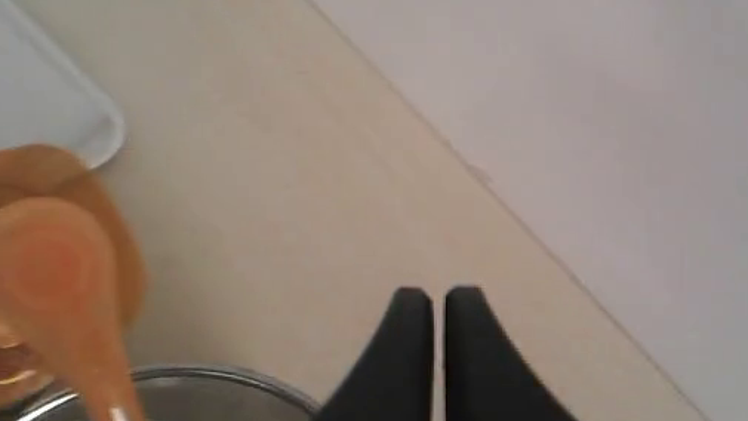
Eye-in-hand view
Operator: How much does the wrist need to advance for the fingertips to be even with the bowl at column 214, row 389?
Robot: 193 mm
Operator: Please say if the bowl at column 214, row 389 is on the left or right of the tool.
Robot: left
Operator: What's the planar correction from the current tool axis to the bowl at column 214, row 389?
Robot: 111 mm left / 165 mm down
